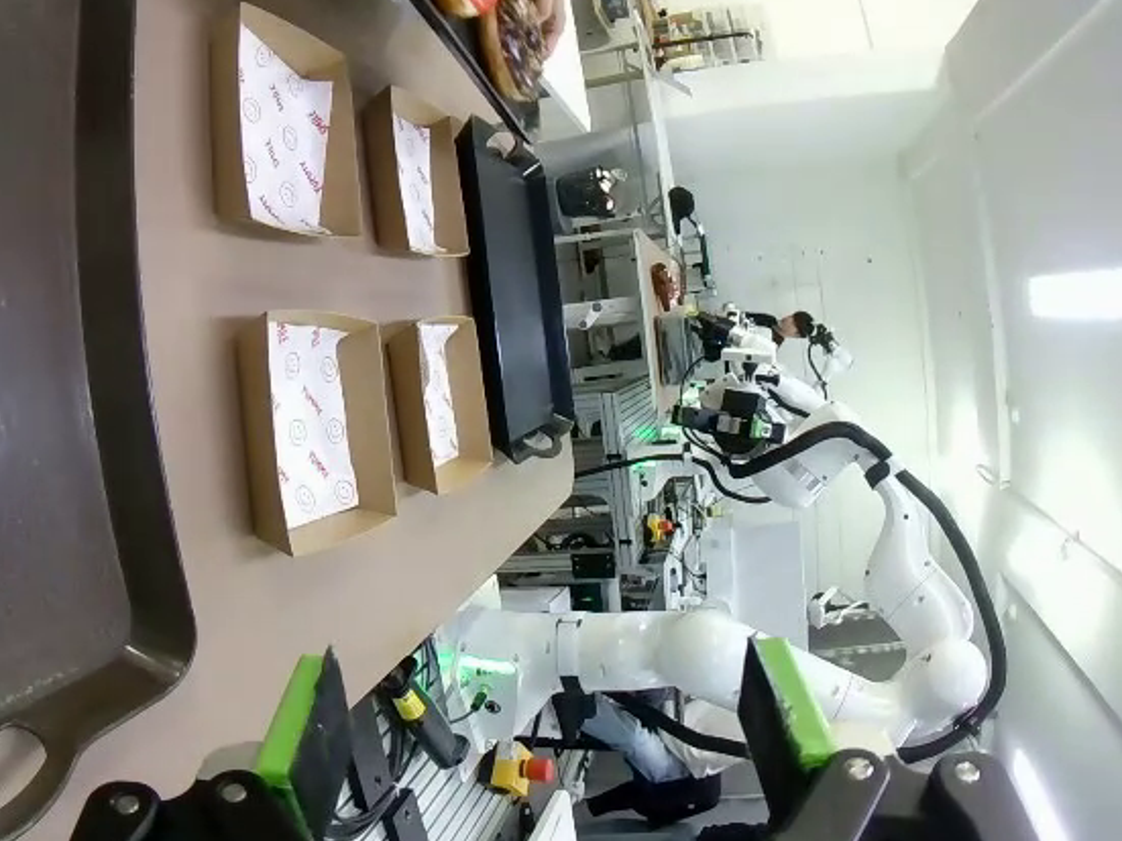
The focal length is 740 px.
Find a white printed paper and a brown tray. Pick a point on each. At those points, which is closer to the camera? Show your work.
White printed paper: pixel (314, 455), depth ≈ 48.4 cm
Brown tray: pixel (37, 597), depth ≈ 25.9 cm
Compare the depths: 25.9 < 48.4
Answer: brown tray
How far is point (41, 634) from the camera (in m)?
0.26
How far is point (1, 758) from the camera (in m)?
0.22
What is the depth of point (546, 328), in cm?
101.3
